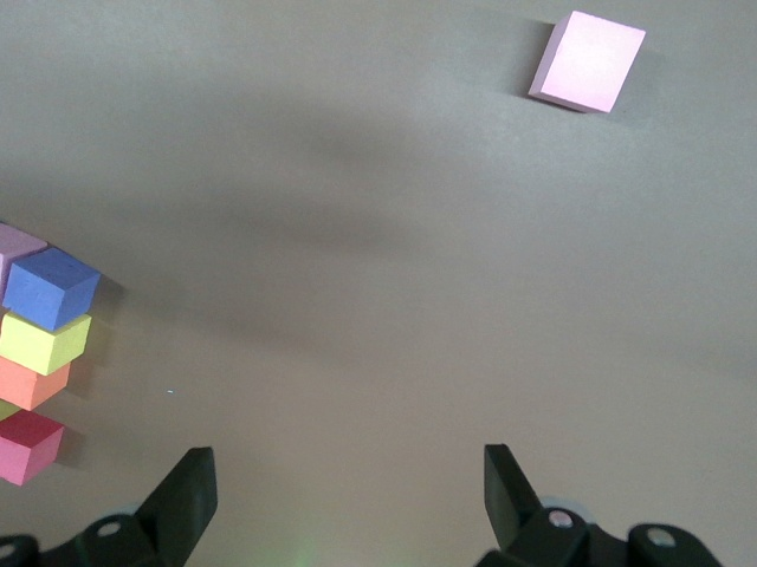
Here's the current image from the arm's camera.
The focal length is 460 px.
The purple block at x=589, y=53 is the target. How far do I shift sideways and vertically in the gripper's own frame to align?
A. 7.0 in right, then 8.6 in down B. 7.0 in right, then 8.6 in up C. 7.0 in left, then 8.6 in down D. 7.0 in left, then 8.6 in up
B
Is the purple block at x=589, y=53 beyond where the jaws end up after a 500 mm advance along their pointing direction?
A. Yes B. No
B
